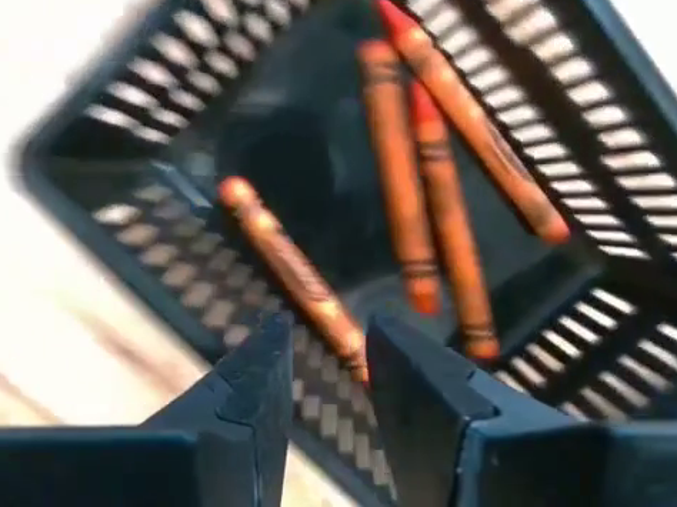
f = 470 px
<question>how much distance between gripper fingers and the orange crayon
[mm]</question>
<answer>40 millimetres.</answer>
